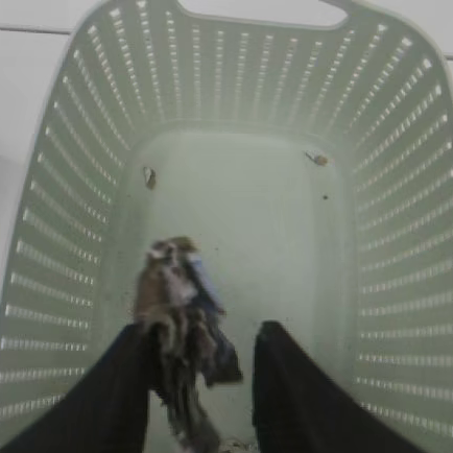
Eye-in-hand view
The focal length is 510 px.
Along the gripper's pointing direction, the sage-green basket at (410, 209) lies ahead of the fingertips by 9.9 centimetres.
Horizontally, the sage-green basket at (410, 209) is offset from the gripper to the right.
